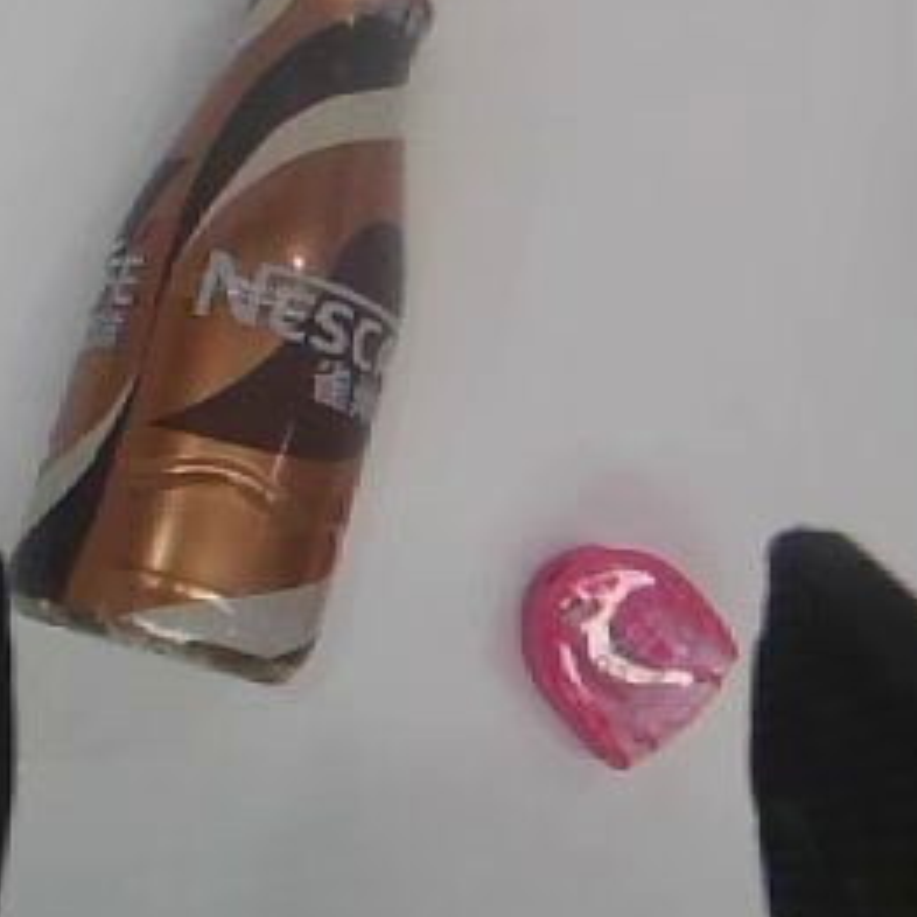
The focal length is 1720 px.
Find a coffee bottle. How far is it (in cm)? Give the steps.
Position in the image: (250, 369)
Endpoints: (135, 204), (403, 284)
Size in the image = sqrt((403 - 135)^2 + (284 - 204)^2) = 280 px
True size ≈ 5.2 cm
Distance from the camera = focal length * true size / size in the image = 1720 * 5.2 / 280 = 31.9 cm
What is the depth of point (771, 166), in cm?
38.5
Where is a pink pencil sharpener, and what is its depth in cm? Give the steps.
Position in the image: (628, 652)
Endpoints: (548, 563), (692, 725)
Size in the image = sqrt((692 - 548)^2 + (725 - 563)^2) = 217 px
True size ≈ 4.2 cm
Distance from the camera = focal length * true size / size in the image = 1720 * 4.2 / 217 = 33.3 cm
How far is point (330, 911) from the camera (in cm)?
34.2
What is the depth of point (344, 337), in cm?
30.8
